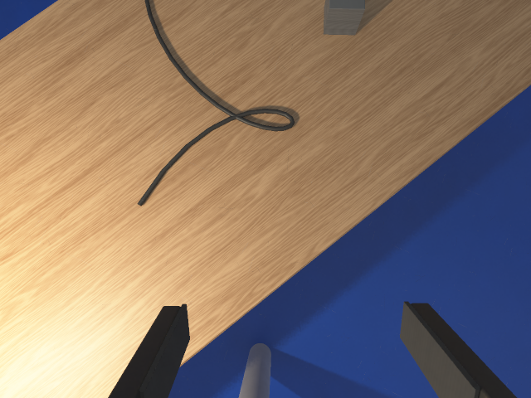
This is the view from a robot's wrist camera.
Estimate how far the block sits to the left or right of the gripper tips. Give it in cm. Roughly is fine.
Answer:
9 cm to the right.
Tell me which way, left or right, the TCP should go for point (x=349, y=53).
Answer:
Right.
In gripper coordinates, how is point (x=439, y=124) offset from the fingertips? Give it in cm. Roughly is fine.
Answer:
21 cm to the right, 8 cm up, 29 cm forward.
